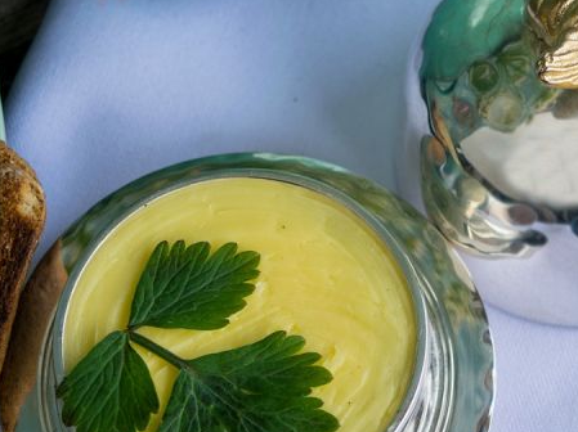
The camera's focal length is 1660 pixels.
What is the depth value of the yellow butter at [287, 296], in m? 0.411 m
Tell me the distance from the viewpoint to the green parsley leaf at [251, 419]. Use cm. 39.3 cm
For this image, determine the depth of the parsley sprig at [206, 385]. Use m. 0.396 m
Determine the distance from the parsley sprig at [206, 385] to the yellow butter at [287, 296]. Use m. 0.032 m
